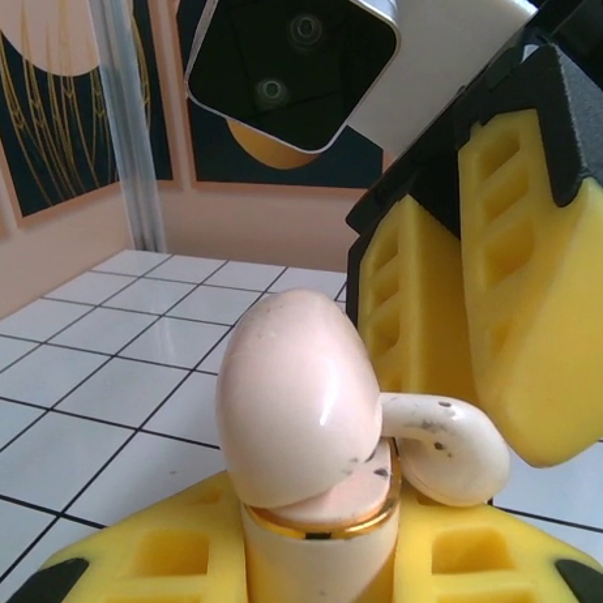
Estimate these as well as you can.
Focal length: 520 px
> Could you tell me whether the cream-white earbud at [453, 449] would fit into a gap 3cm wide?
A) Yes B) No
A)
